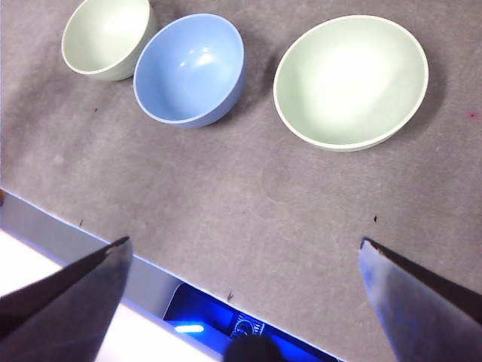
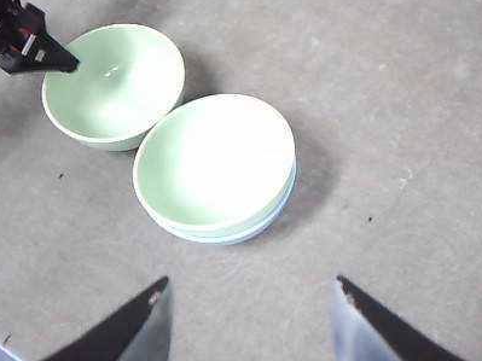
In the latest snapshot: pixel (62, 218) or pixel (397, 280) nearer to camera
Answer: pixel (397, 280)
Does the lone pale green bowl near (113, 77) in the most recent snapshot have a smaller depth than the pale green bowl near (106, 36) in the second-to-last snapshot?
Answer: no
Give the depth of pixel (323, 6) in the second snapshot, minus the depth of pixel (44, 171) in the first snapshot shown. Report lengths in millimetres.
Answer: 117 millimeters
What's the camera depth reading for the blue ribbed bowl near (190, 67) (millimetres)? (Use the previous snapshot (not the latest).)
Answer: 436 millimeters
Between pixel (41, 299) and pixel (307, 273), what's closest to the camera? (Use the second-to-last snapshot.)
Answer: pixel (41, 299)
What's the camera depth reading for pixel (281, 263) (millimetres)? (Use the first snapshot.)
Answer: 340 millimeters
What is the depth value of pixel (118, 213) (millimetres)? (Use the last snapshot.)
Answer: 513 millimeters
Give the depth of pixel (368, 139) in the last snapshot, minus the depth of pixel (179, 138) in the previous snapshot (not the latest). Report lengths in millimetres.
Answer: 87 millimeters
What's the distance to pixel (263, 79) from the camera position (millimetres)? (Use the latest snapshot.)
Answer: 560 millimeters
